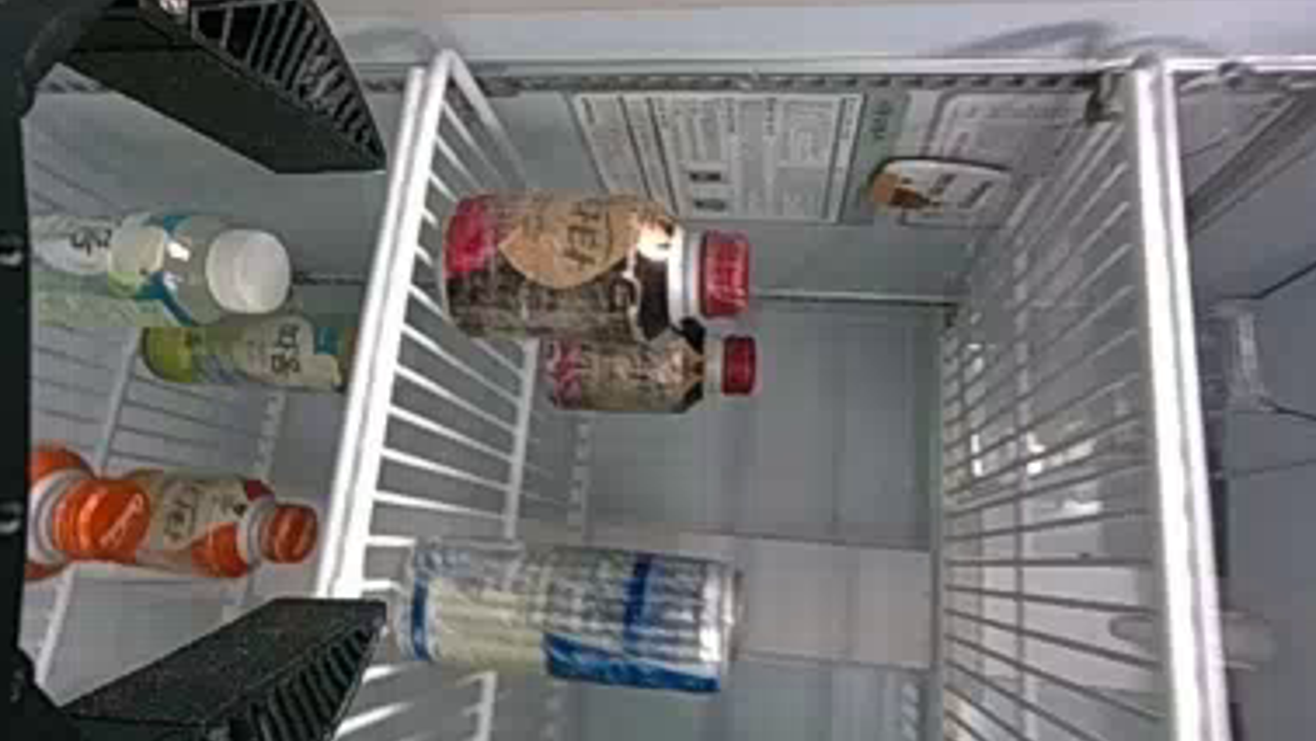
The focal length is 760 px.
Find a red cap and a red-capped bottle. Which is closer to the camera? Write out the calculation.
Red cap: pixel (725, 245), depth ≈ 31.8 cm
Red-capped bottle: pixel (224, 530), depth ≈ 46.4 cm
Comparison: 31.8 < 46.4
Closer: red cap
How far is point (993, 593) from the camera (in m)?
0.425
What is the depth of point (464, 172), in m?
0.356
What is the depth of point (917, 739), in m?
0.544
